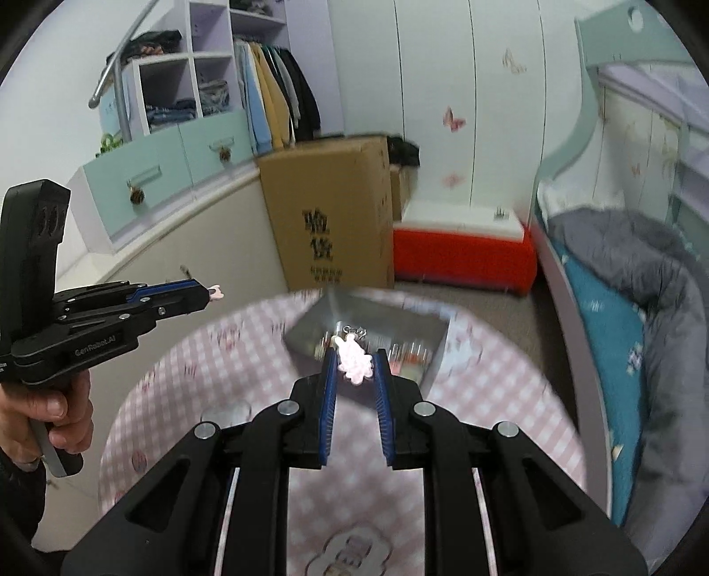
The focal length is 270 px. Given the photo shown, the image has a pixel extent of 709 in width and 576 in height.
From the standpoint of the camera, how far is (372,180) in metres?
0.899

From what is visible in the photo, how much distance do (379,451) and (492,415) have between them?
0.118 meters

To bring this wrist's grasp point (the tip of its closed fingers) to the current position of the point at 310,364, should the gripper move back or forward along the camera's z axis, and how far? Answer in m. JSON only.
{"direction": "forward", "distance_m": 0.124}

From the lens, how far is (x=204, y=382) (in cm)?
30.1

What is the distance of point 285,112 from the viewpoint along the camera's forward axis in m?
1.036

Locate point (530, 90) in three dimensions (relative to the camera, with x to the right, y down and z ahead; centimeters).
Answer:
(91.5, -102.6, 90.3)

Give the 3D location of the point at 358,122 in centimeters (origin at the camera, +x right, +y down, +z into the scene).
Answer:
(2.9, -94.7, 134.9)

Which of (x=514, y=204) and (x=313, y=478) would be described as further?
(x=514, y=204)

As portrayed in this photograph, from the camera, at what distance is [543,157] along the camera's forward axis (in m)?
1.104

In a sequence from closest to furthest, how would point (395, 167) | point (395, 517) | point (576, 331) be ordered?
point (395, 517) < point (576, 331) < point (395, 167)

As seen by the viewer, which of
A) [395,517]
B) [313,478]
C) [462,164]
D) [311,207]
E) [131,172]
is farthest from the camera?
[462,164]

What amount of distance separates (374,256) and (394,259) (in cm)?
39.3

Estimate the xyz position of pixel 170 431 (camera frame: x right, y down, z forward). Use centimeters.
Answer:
(-21.9, 17.1, 24.1)

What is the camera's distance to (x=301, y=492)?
194mm

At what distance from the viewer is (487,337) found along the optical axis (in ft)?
1.000

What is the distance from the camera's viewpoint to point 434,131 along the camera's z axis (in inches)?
49.60

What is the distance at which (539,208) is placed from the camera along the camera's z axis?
1.155m

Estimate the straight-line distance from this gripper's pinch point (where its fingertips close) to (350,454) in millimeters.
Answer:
151

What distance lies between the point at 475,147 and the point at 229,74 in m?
1.272

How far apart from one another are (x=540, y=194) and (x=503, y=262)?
17.97 inches

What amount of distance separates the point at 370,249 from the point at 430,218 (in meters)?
0.483

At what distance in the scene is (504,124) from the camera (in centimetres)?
108.9

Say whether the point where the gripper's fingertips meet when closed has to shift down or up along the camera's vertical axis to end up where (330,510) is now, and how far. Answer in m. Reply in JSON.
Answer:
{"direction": "down", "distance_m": 0.155}

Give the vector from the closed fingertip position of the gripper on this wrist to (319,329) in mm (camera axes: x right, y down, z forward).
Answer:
(-41, 12, 189)

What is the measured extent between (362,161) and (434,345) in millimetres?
716

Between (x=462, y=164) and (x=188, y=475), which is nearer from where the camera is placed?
(x=188, y=475)

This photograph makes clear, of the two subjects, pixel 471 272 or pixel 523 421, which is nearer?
pixel 523 421
